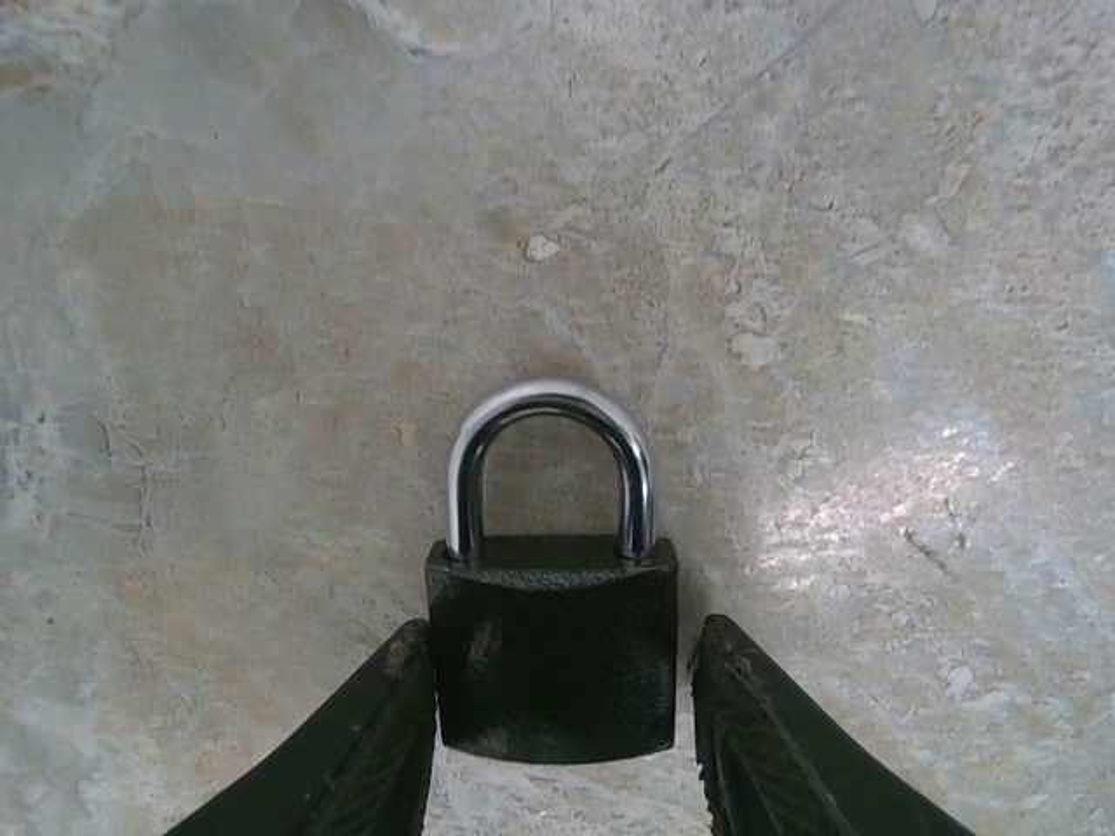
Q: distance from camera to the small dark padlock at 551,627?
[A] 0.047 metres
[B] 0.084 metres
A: [B] 0.084 metres
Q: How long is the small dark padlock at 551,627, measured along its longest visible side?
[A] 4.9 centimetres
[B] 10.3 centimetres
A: [A] 4.9 centimetres
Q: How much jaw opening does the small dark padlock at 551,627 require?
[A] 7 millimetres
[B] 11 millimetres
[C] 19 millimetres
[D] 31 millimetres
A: [D] 31 millimetres
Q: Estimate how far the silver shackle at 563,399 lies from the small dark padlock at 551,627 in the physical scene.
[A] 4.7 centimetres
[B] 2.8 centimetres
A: [B] 2.8 centimetres
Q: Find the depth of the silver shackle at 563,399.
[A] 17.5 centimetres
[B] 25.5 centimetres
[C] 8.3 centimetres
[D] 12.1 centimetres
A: [C] 8.3 centimetres
